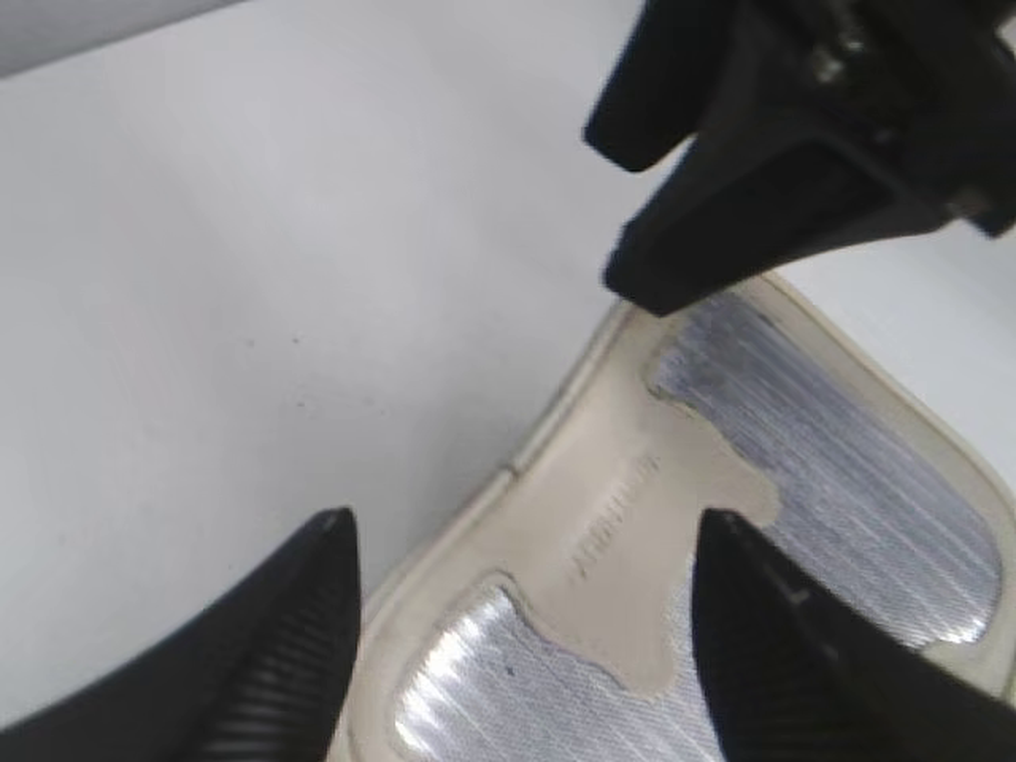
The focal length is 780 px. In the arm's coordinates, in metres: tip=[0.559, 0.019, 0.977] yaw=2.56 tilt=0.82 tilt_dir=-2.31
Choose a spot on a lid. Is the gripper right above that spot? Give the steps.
Lid: at (637, 542)
Spot straight below the gripper: (466, 636)
Gap right in the image ≈ 0.043 m
Gap up in the image ≈ 0.024 m
Image right, in the arm's axes = (cos(yaw), sin(yaw)) = (cos(2.56), sin(2.56)) = (-0.836, 0.549)
Image up, in the arm's axes = (-sin(yaw), cos(yaw)) = (-0.549, -0.836)
Move = gap right × image right + gap up × image up = 0.043 × (-0.836, 0.549) + 0.024 × (-0.549, -0.836) = (-0.049, 0.004) m
New position = tip + move = (0.559, 0.019) + (-0.049, 0.004) = (0.510, 0.023) m
Distance to move = √((-0.049)² + 0.004²) = 0.049 m
Lined up (within 0.02 m)? 0.049 ≥ 0.02, so no
